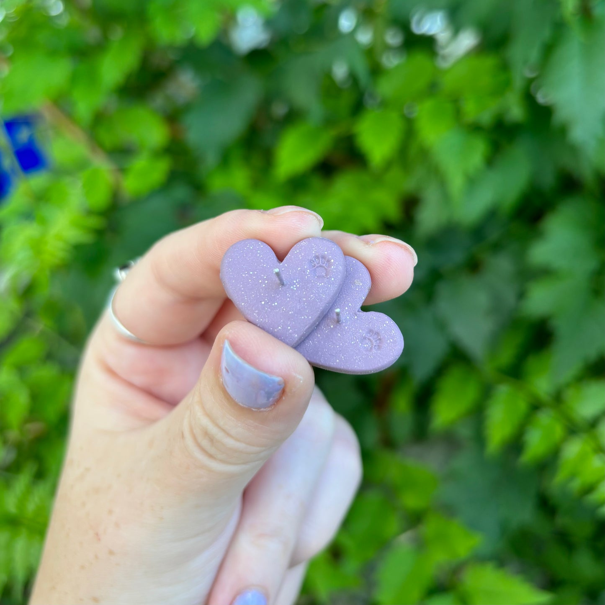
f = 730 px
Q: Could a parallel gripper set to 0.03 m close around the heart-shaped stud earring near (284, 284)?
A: yes
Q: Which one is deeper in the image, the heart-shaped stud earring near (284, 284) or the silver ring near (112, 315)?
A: The silver ring lies farther out.
